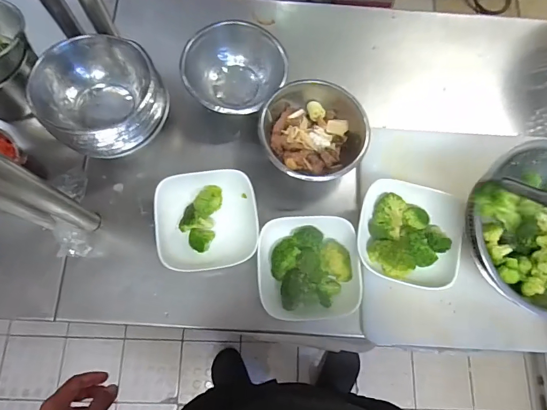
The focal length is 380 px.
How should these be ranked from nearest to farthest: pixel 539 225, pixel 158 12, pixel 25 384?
1. pixel 539 225
2. pixel 158 12
3. pixel 25 384

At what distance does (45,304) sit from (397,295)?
0.534 m

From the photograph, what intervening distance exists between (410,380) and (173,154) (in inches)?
45.14

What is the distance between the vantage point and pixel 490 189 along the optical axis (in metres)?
0.413

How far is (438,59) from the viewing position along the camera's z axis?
71.6 cm

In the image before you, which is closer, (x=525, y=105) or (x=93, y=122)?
(x=93, y=122)

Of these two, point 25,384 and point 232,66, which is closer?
point 232,66

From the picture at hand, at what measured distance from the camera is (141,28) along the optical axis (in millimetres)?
739

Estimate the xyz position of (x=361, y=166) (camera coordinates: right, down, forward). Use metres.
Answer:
(0.146, -0.064, 0.638)

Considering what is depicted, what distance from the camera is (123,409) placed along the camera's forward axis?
124.0cm

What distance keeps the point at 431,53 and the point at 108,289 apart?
0.697 metres

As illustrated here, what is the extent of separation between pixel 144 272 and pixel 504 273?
0.516 meters

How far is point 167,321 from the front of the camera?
22.91 inches

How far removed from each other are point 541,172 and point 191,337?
1136mm

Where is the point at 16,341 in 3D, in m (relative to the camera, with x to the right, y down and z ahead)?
(-0.840, 0.445, 1.254)

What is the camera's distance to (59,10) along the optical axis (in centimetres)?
57.2

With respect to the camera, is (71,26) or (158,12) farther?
(158,12)

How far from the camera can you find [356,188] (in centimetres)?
63.8

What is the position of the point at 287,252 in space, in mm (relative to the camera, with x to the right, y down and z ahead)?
(21, 70, 564)

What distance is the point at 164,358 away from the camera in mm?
1302

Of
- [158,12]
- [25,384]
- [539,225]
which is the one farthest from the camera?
[25,384]

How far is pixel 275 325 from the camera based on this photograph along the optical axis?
63.3 centimetres

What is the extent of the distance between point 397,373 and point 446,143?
39.62 inches
